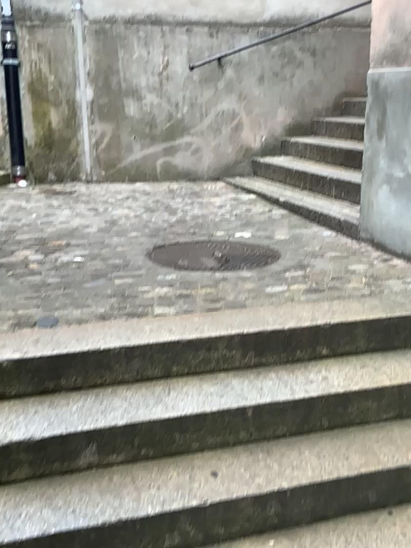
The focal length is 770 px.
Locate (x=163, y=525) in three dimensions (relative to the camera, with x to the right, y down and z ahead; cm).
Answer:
(-12, 75, 233)

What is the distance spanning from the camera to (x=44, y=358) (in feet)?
9.20

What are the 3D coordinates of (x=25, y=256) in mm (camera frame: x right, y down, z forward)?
(-971, -93, 4273)

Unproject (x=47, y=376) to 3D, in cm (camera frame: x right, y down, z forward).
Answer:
(-56, 37, 280)

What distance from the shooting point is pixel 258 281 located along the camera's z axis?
12.2ft

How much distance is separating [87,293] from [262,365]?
39.1 inches

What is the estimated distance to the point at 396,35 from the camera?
3.93 m

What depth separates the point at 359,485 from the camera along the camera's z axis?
255 cm

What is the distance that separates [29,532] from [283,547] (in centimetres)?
77

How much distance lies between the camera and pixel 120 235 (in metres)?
4.76

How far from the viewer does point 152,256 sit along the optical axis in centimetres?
422

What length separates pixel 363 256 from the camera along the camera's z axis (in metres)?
4.25

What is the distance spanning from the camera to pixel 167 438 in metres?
2.65

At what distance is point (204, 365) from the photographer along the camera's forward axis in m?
2.93
